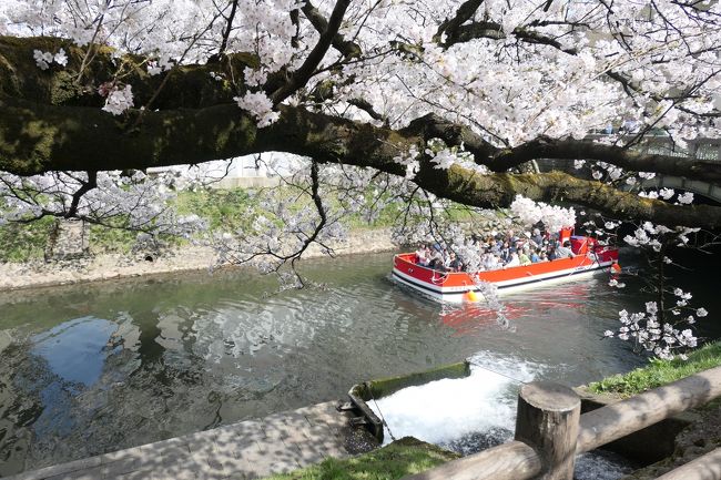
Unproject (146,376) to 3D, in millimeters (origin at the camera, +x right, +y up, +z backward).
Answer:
(-4147, -2649, -9484)

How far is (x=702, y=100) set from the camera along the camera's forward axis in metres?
5.21

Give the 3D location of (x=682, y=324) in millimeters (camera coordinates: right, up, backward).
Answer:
(8819, -2307, -13367)

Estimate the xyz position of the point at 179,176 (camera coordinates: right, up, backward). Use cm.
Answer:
(-525, 183, -1412)

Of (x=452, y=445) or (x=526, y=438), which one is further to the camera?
(x=452, y=445)

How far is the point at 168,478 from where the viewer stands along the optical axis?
219 inches

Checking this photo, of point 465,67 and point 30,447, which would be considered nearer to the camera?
point 465,67

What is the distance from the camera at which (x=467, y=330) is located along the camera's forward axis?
41.0 ft

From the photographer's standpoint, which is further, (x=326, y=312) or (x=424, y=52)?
(x=326, y=312)

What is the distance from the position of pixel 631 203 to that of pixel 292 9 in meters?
2.96

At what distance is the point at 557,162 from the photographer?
17859 millimetres

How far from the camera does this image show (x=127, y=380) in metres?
9.26

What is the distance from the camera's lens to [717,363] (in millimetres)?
6609

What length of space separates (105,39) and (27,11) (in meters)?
0.78

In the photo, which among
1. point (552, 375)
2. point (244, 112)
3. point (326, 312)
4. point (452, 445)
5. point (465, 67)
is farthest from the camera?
point (326, 312)

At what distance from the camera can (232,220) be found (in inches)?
662

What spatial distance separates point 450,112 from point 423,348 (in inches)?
289

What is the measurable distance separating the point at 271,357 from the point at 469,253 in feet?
17.1

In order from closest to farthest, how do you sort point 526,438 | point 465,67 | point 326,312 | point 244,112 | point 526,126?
point 526,438 → point 244,112 → point 465,67 → point 526,126 → point 326,312

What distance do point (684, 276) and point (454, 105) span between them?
691 inches

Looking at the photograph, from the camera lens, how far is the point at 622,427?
7.95ft

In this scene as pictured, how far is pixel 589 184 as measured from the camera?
3820 millimetres

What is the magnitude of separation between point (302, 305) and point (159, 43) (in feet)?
33.8
